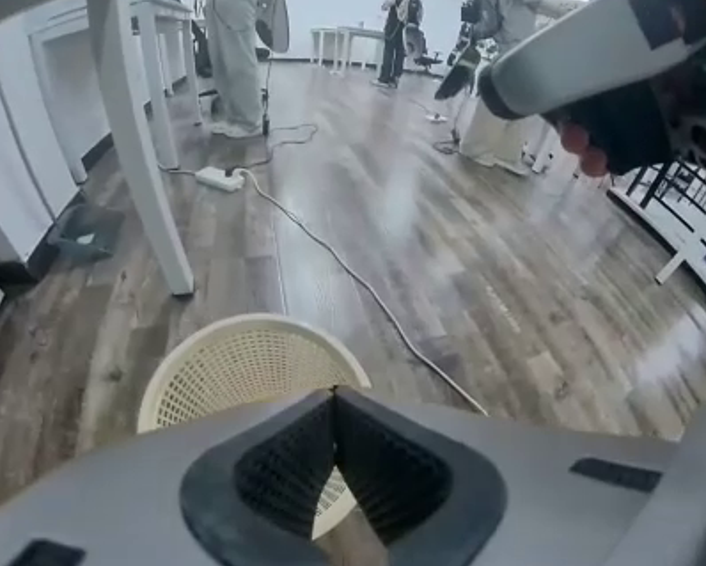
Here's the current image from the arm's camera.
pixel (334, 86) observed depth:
2.796 m
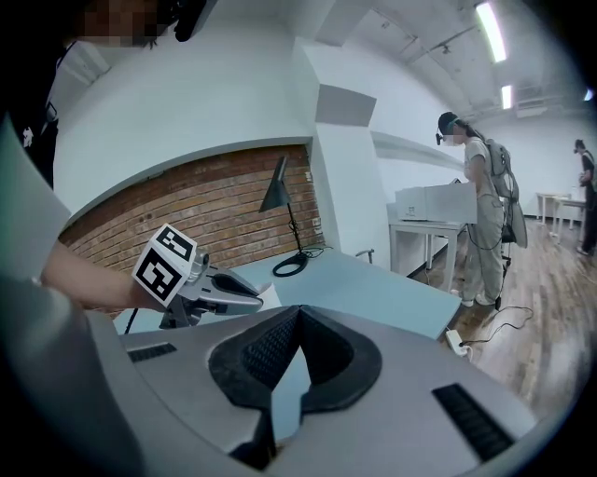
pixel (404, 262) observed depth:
1.305 m
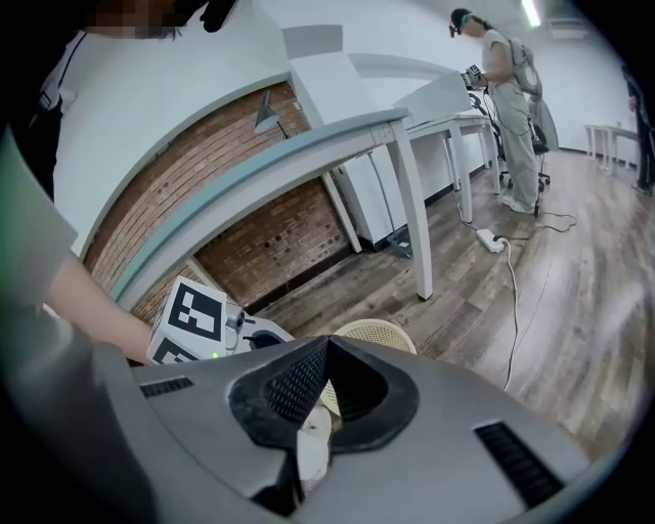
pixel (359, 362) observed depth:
0.068 m
